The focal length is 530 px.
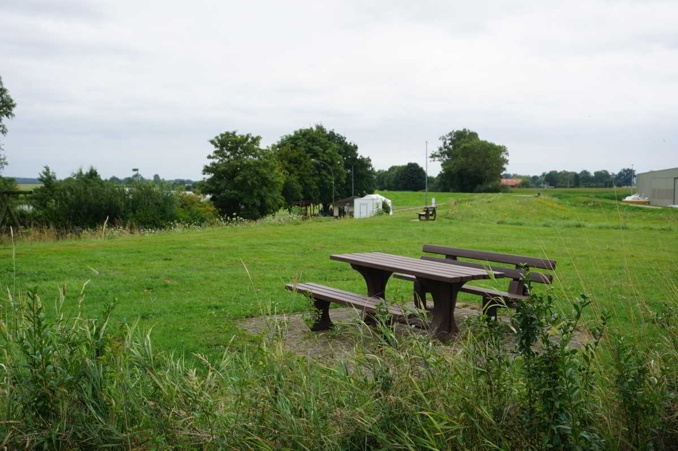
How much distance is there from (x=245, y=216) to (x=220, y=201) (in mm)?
2317

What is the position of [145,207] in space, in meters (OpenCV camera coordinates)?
(-10.55, -0.97, 28.94)

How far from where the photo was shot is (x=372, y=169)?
7206 cm

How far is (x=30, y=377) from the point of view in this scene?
2.98m

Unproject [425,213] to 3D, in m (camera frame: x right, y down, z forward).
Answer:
(4.57, -0.64, 27.97)

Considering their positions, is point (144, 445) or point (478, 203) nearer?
point (144, 445)

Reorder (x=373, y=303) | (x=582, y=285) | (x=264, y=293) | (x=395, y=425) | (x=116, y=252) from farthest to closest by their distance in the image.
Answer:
(x=116, y=252)
(x=264, y=293)
(x=373, y=303)
(x=582, y=285)
(x=395, y=425)

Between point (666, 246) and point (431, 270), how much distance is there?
1241 cm

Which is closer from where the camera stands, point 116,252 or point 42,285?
point 42,285

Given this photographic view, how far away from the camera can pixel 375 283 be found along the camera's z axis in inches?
275

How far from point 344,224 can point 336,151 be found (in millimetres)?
36282

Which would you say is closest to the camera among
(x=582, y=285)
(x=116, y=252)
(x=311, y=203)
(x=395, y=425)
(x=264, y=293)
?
(x=395, y=425)

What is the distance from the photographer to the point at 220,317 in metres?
7.06

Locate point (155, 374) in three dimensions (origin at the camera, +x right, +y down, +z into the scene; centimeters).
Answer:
(-109, 89, 315)

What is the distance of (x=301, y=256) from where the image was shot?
1364 centimetres

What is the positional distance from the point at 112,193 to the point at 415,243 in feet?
60.9

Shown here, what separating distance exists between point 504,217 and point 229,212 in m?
22.5

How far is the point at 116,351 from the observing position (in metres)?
3.12

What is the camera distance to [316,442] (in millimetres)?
2650

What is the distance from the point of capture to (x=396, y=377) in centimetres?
298

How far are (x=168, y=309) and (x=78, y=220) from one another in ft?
74.7

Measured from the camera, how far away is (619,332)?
3.37 meters
